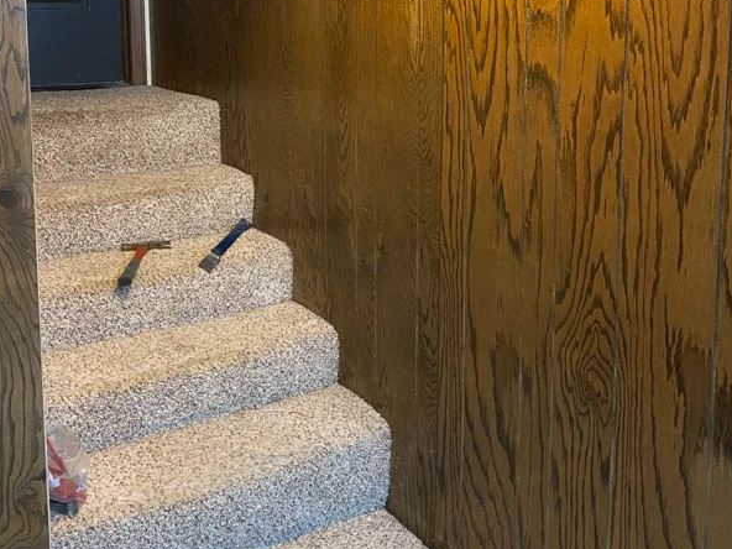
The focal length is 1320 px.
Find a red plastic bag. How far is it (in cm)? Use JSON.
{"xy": [66, 471], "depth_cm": 297.8}
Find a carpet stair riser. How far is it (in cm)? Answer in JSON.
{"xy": [215, 527], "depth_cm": 305.1}
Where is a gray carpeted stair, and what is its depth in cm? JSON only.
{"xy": [218, 495], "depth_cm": 305.3}
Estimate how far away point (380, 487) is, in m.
3.354
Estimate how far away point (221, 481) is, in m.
3.084
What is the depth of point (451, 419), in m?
3.095
